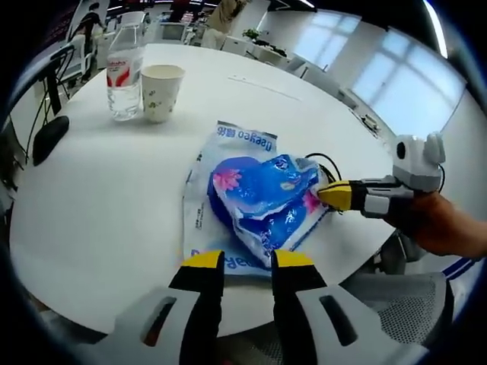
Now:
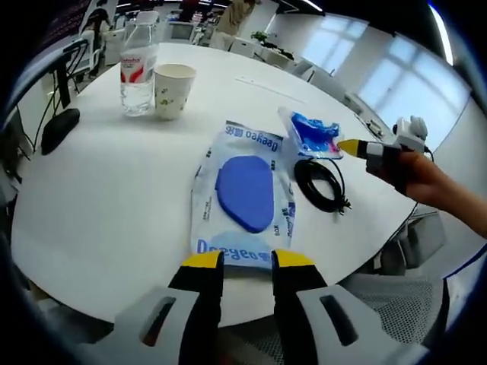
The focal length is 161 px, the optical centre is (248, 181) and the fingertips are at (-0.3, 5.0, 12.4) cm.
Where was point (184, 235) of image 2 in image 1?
[178, 242]
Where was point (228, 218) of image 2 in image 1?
[222, 225]
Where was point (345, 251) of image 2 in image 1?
[344, 252]
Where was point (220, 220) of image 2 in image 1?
[213, 227]
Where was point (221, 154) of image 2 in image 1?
[212, 157]
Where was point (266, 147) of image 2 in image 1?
[260, 146]
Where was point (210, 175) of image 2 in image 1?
[201, 180]
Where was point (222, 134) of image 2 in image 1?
[214, 136]
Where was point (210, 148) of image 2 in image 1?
[201, 151]
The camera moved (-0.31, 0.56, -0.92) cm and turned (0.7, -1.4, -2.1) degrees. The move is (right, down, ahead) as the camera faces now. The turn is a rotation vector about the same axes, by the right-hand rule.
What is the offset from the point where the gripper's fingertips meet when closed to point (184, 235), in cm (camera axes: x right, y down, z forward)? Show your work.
In image 1: (178, 242)
Lens distortion: too large to triangulate
Depth ~ 14.3 cm
Right of the camera ~ -6.3 cm
Down from the camera ~ 5.3 cm
Offset = (right, down, depth) - fingertips = (-6.3, 5.3, 14.3) - (-0.3, 5.0, 12.4) = (-6.0, 0.3, 1.9) cm
Between the fingers? no
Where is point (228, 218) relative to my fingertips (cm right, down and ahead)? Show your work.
In image 1: (222, 225)
Lens distortion: small
With the camera's turn undone = (222, 225) rotated by (-0.7, 1.4, 2.1) degrees = (224, 226)
Shift in y = 226 - 218 = 8 px, too small to triangulate
Depth ~ 16.5 cm
Right of the camera = (x - centre x) * depth / focal length = (228 - 248) * 16.5 / 161 = -2.0 cm
Down from the camera = (y - centre y) * depth / focal length = (218 - 181) * 16.5 / 161 = 3.8 cm
Offset = (right, down, depth) - fingertips = (-2.0, 3.8, 16.5) - (-0.3, 5.0, 12.4) = (-1.7, -1.2, 4.1) cm
Between the fingers? no
